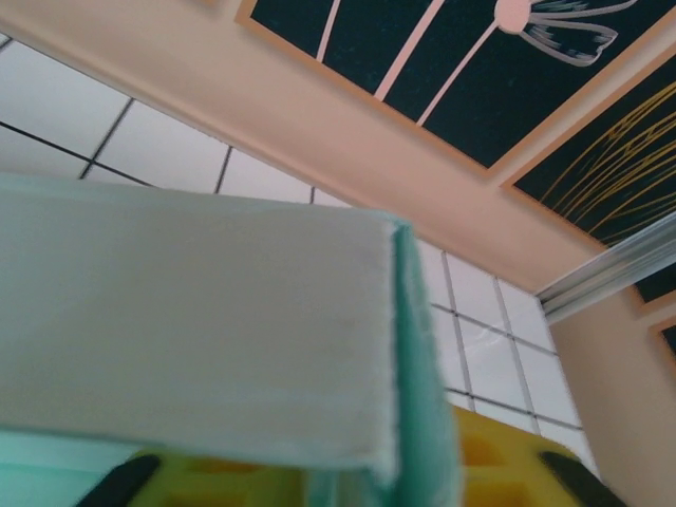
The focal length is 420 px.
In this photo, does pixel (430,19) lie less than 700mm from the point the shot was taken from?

Yes

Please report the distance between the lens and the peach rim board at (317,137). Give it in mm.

It's 466mm away.

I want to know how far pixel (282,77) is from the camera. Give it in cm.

I'd estimate 41.5cm.

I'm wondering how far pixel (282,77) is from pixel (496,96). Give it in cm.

approx 22.0cm

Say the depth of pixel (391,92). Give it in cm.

Looks like 42.6cm.

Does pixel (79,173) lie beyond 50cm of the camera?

No

